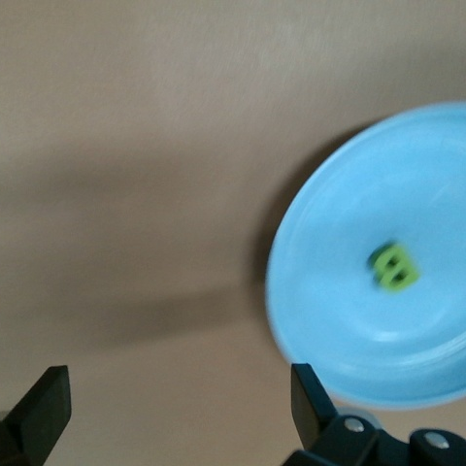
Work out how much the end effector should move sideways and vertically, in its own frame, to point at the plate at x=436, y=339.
It's 17.5 centimeters right and 2.6 centimeters down.

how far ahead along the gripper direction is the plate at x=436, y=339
Still 9.5 centimeters.

